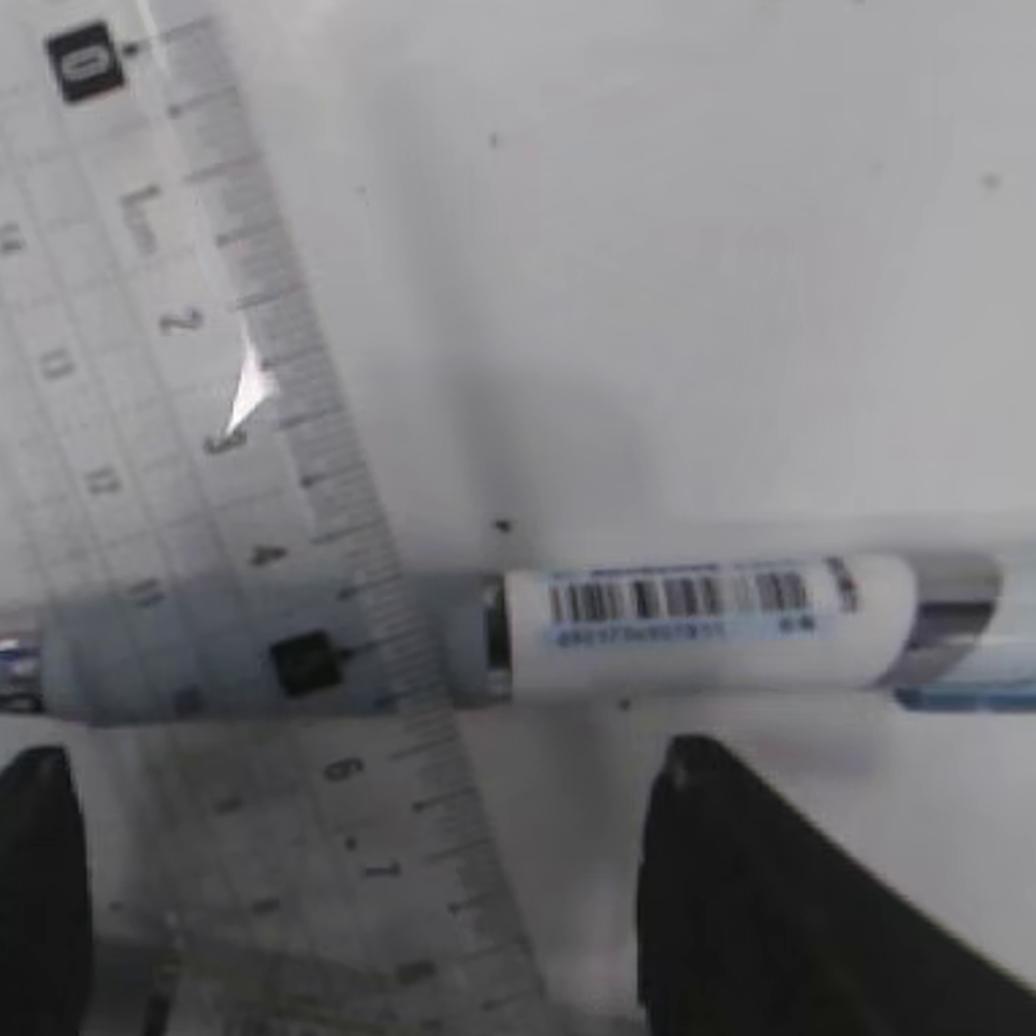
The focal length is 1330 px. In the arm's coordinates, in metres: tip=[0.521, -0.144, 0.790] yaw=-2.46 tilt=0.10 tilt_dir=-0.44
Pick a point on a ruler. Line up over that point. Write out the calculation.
Ruler: pixel (234, 581)
Going straight down, the gripper lands at: (359, 781)
Gap right in the image: about -0.010 m
Gap up in the image: about 0.021 m
Image right, in the arm's axes = (cos(yaw), sin(yaw)) = (cos(-2.46), sin(-2.46)) = (-0.777, -0.630)
Image up, in the arm's axes = (-sin(yaw), cos(yaw)) = (0.630, -0.777)
Move = gap right * image right + gap up * image up = -0.010 * (-0.777, -0.630) + 0.021 * (0.630, -0.777) = (0.021, -0.010) m
Goal = tip + move = (0.521, -0.144) + (0.021, -0.010) = (0.542, -0.154) m
Distance to move = sqrt(0.021^2 + (-0.010)^2) = 0.023 m
Already lined up (within 0.02 m)? 0.023 >= 0.02, so no
